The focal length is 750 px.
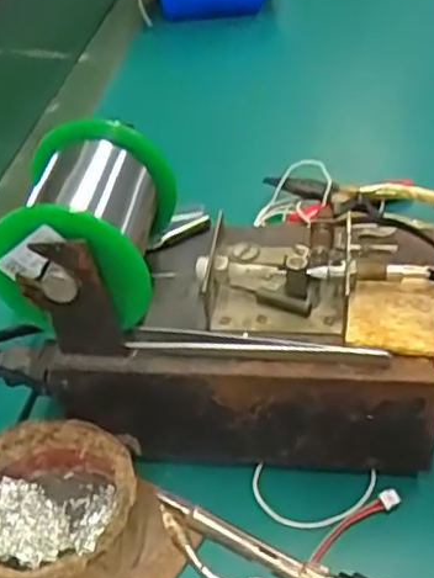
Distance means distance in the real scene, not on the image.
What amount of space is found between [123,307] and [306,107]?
0.702 metres

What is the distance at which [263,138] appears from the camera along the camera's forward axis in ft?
3.321

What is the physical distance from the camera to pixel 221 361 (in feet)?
1.094

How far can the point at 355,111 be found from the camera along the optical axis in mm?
1014

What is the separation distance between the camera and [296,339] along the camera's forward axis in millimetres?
337

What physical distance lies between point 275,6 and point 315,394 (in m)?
0.583

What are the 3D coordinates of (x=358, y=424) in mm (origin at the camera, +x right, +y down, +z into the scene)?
(65, 62, 338)

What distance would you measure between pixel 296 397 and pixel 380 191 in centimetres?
23.2

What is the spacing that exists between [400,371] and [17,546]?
18.6 centimetres

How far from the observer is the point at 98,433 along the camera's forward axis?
34.4 cm

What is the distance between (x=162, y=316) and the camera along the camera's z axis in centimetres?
37.7

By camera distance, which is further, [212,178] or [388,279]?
[212,178]

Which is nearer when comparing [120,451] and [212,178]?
[120,451]

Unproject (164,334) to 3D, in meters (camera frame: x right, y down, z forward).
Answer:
(-0.024, 0.021, 0.344)

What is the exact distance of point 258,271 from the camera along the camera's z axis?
0.365m

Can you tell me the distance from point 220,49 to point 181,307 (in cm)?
56.1

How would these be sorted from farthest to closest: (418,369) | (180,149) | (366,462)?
(180,149), (366,462), (418,369)

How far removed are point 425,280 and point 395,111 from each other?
2.329ft

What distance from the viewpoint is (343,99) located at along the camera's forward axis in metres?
0.993

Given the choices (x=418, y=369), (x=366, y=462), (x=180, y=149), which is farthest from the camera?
(x=180, y=149)

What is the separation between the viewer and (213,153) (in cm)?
102.0

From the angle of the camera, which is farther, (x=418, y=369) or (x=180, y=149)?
(x=180, y=149)

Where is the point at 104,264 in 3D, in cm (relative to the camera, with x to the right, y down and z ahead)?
(-4.7, -1.0, 31.9)
